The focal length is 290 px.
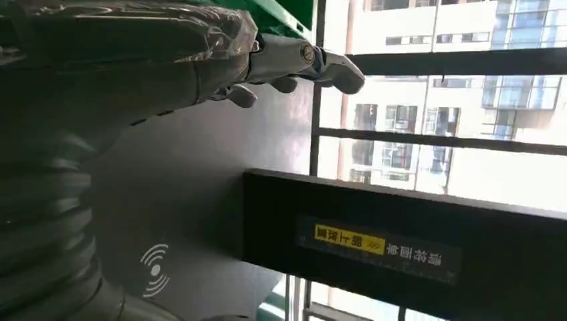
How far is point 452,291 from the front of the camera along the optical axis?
1.110 feet

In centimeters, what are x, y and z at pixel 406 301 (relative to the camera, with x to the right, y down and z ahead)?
(15.1, 17.8, 36.1)

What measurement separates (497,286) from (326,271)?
0.201 meters

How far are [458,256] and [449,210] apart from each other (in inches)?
2.16

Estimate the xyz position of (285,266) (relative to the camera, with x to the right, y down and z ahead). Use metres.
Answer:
(-0.005, 0.159, 0.433)

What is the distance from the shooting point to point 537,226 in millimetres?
305

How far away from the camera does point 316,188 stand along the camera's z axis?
0.402m

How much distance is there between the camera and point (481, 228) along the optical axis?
1.065ft

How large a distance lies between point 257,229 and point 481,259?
0.298 m

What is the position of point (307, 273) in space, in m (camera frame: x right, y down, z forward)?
(0.029, 0.164, 0.417)

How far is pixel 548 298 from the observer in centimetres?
30.3

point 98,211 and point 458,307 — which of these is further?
point 458,307

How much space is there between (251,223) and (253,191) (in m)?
0.052

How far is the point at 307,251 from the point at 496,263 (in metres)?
0.229

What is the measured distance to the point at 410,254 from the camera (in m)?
0.356

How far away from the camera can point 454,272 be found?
1.105ft

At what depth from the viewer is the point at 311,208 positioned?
1.337 ft

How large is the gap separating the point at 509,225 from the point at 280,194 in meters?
0.281

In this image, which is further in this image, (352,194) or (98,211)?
(352,194)

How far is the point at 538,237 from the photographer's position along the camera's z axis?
0.304m

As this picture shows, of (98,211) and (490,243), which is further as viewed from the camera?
(490,243)
